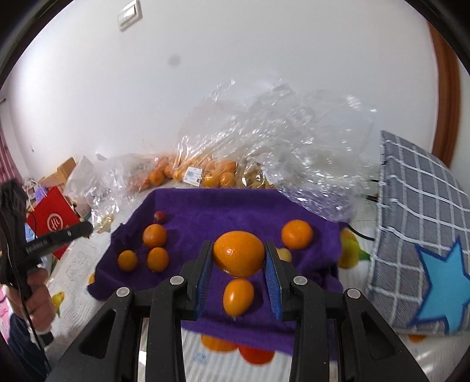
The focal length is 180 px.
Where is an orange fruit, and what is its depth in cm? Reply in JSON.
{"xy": [238, 252], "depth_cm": 10.2}
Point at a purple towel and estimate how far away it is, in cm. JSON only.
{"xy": [199, 215], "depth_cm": 31.3}
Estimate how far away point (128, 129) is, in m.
0.49
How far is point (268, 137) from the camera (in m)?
0.31
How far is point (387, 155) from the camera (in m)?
0.22
